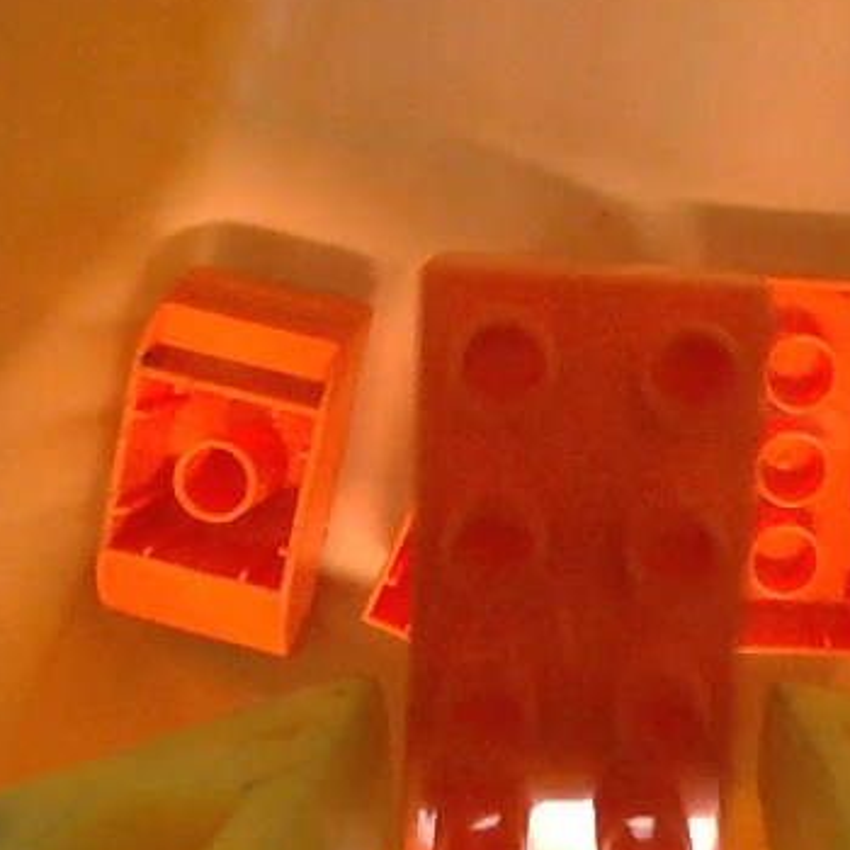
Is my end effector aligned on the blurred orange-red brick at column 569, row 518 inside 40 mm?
Yes
